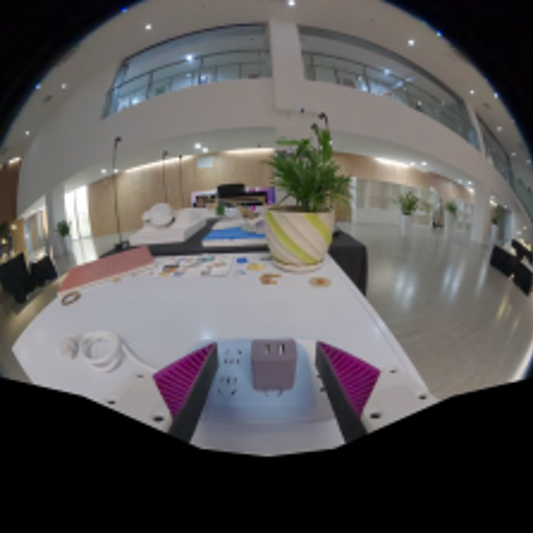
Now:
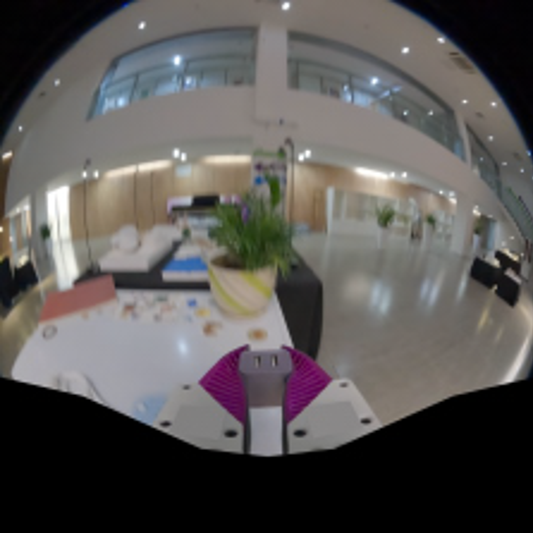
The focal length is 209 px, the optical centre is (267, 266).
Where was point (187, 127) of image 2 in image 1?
[208, 119]
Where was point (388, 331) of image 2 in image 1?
[419, 313]
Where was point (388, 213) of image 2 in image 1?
[412, 200]
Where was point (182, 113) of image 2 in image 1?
[202, 105]
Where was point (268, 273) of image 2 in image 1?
[330, 218]
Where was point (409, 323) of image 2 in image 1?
[438, 306]
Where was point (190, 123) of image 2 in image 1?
[210, 114]
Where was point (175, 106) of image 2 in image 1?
[194, 99]
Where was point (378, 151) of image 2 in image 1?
[398, 139]
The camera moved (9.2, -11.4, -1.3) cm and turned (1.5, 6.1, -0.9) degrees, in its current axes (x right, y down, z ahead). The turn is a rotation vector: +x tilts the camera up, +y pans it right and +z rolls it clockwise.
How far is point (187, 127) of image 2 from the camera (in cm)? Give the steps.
In image 1: (208, 119)
Lens distortion: too large to triangulate
Estimated depth: about 276.5 cm
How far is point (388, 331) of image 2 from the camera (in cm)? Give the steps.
In image 1: (419, 313)
Lens distortion: too large to triangulate
Estimated depth: about 167.3 cm
